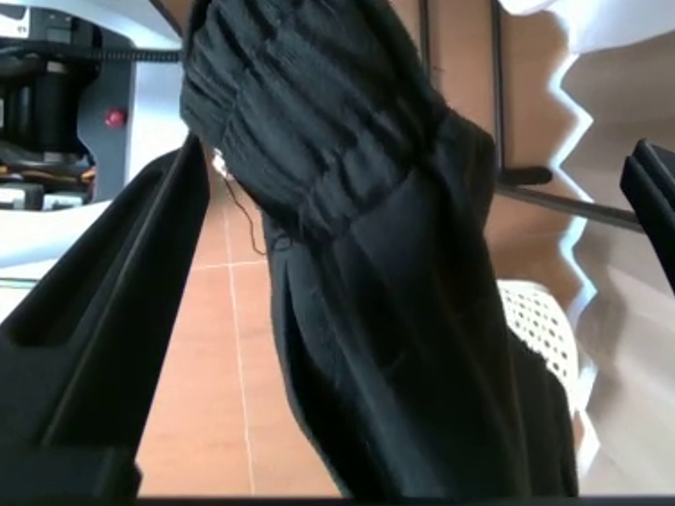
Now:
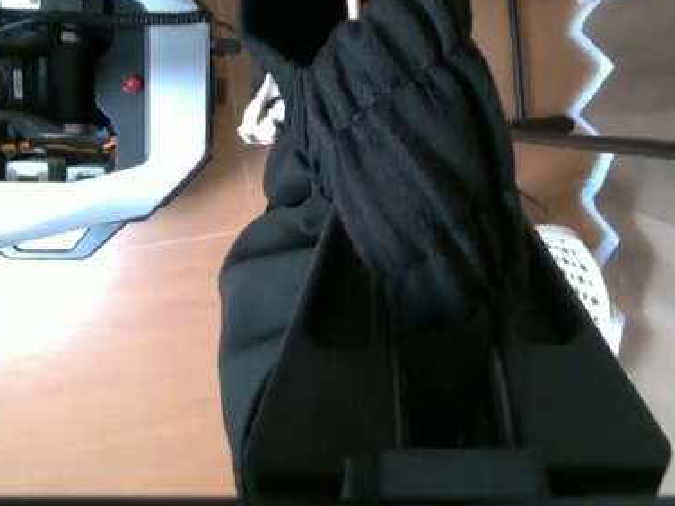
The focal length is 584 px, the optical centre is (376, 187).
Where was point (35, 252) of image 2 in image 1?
[5, 280]
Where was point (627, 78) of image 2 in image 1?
[606, 134]
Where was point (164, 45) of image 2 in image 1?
[149, 81]
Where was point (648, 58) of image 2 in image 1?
[629, 117]
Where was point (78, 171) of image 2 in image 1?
[55, 200]
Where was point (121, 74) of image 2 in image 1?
[104, 108]
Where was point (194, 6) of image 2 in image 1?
[183, 45]
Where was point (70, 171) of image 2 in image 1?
[47, 199]
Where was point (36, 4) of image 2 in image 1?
[24, 33]
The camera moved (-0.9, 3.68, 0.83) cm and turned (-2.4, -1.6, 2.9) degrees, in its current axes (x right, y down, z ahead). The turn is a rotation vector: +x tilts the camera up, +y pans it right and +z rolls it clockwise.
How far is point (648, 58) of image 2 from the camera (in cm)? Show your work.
Same point in image 1: (629, 117)
Lens distortion: small
Corrected for the turn = (629, 117) rotated by (2.4, 1.6, -2.9) degrees = (646, 78)
Shift in y = 78 - 58 = 20 px
Pixels from centre = 78 - 187 = -109 px
Depth = (focal length * move down - pixels from centre * move ahead) / shift = (584 * 3.68 - (-109) * 0.83) / 20 = (2149.12 - (-90.47)) / 20 = 2239.59 / 20 = 112.0 cm
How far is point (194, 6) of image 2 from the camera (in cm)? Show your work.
Same point in image 1: (183, 45)
Lens distortion: small
Corrected for the turn = (183, 45) rotated by (2.4, 1.6, -2.9) degrees = (191, 30)
Shift in y = 30 - 6 = 24 px
Pixels from centre = 30 - 187 = -157 px
Depth = (focal length * move down - pixels from centre * move ahead) / shift = (584 * 3.68 - (-157) * 0.83) / 24 = (2149.12 - (-130.31)) / 24 = 2279.43 / 24 = 95.0 cm
